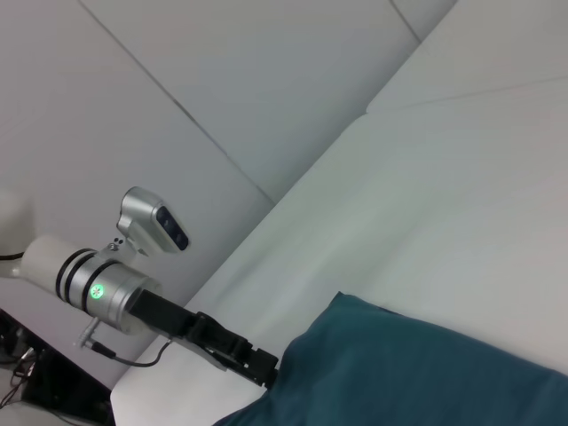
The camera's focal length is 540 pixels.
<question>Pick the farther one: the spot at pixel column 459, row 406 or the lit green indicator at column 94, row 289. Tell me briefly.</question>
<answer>The lit green indicator at column 94, row 289 is farther.</answer>
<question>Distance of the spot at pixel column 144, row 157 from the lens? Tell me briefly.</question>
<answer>85.4 centimetres or so.</answer>
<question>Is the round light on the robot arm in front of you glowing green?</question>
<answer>Yes, it's glowing green.</answer>
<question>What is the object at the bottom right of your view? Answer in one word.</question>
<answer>Cloth</answer>
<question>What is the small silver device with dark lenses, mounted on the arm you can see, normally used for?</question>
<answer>Capturing images</answer>
